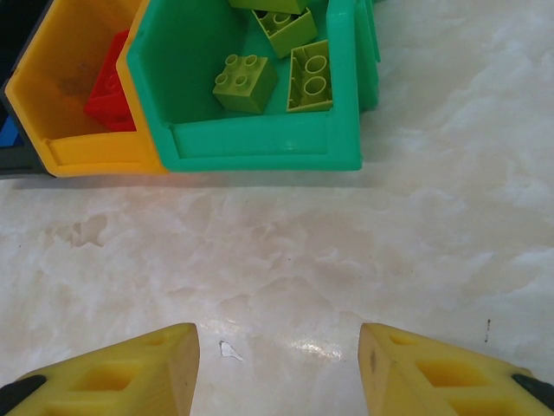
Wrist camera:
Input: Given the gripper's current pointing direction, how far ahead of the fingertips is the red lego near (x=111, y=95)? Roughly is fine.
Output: The red lego near (x=111, y=95): 17 cm.
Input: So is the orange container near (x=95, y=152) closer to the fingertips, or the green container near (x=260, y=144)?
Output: closer: the green container
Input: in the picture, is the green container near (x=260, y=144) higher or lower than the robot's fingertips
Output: In the picture, the green container near (x=260, y=144) appears higher than the robot's fingertips.
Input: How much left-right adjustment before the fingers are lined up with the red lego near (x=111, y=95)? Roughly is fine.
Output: Best guess: 11 cm to the left.
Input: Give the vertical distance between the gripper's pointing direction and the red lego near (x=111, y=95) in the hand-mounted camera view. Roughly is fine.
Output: 4 cm up in the wrist view.
